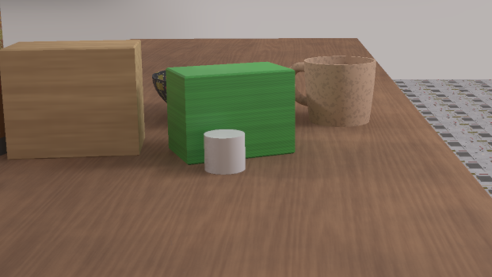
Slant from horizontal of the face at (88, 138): 90°
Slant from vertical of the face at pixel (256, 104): 0°
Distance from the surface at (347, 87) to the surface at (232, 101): 16.0 cm
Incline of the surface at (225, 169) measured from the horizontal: 90°
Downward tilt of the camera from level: 13°
